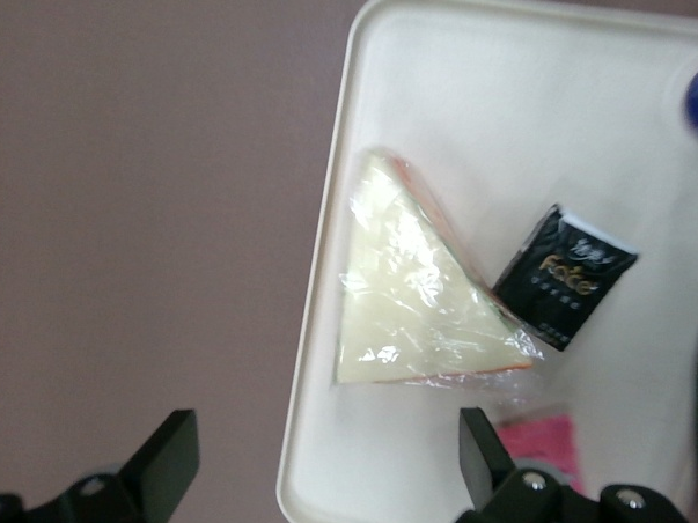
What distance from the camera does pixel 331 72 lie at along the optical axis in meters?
0.286

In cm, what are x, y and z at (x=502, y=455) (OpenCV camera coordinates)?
(3.8, 4.7, 10.8)

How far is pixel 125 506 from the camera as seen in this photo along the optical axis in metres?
0.090

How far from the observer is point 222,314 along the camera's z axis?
330 millimetres

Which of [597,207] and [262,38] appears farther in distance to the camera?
[262,38]

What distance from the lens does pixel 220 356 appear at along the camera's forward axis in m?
0.336

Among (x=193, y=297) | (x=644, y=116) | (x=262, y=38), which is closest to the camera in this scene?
(x=644, y=116)

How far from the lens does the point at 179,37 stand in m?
0.301

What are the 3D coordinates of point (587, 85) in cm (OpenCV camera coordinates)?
(14.0, -10.4, 25.6)

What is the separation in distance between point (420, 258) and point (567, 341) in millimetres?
98

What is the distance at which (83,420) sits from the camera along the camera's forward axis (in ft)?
1.222

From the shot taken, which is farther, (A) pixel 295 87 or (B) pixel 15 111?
(B) pixel 15 111

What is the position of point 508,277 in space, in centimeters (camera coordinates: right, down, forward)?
(9.3, 0.9, 25.6)

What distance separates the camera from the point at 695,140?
25.0 centimetres

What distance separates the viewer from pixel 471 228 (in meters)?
0.283

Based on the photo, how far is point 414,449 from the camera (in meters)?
0.315

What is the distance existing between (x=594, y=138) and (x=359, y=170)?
14.4 cm

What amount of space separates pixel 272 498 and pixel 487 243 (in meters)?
0.255

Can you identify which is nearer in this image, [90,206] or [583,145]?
[583,145]

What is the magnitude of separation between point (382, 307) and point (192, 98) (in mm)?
192

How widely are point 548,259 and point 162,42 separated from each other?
0.287 meters

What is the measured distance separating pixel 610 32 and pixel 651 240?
12.4cm

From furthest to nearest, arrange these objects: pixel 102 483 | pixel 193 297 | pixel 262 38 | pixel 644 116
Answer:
pixel 193 297, pixel 262 38, pixel 644 116, pixel 102 483
